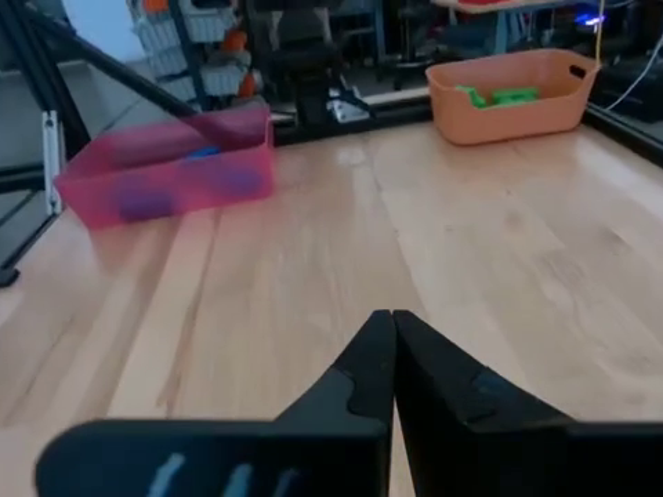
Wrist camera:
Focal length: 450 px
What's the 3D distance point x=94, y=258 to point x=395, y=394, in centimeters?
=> 47.6 centimeters
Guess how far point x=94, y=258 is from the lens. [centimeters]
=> 48.3 centimeters
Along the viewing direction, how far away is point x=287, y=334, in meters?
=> 0.340 meters
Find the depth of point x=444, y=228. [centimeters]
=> 42.7 centimeters
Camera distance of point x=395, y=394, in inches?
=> 3.5 inches
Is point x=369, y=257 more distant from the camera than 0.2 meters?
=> yes
